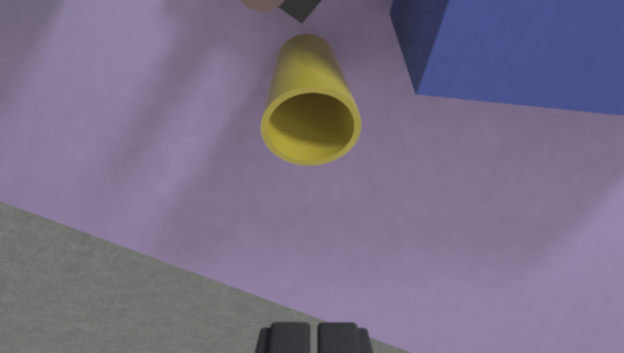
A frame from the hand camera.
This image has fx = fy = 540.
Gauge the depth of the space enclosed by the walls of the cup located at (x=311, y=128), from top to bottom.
59 millimetres
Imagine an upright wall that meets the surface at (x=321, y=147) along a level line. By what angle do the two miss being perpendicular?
84°
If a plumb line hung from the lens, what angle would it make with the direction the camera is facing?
44°
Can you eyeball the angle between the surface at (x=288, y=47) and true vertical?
8°
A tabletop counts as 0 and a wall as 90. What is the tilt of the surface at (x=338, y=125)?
83°
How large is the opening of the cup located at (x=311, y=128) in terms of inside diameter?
41 millimetres
